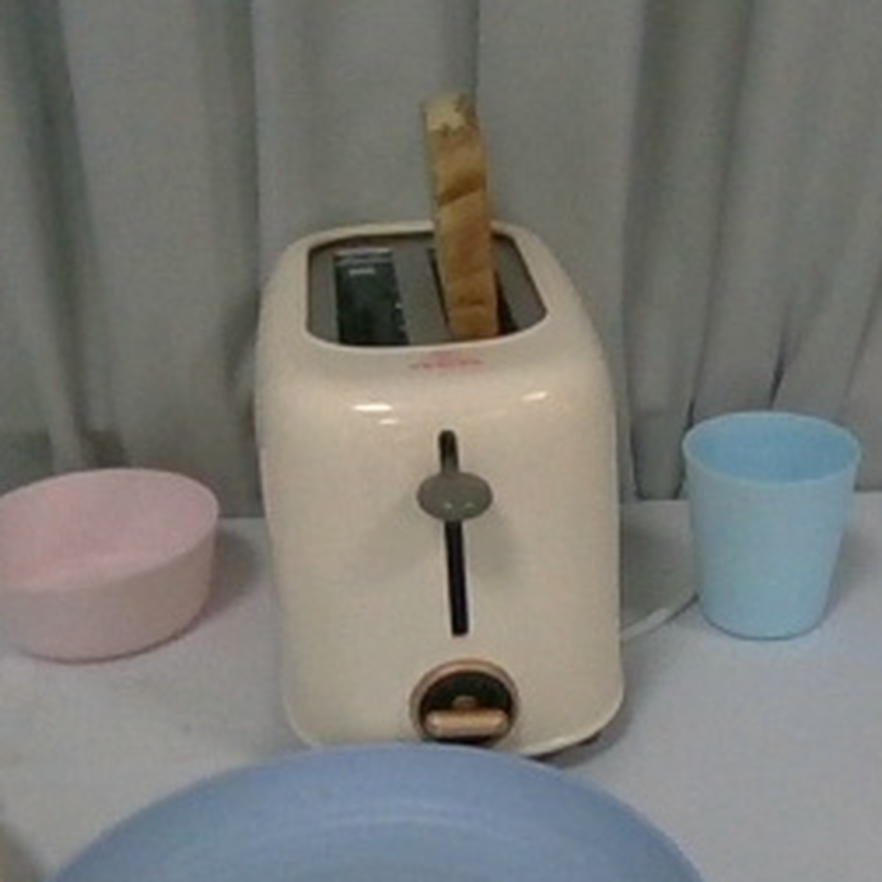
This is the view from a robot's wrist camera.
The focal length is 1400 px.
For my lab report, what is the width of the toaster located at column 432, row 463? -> 12.3 cm
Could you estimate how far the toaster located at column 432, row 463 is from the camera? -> 46.6 cm
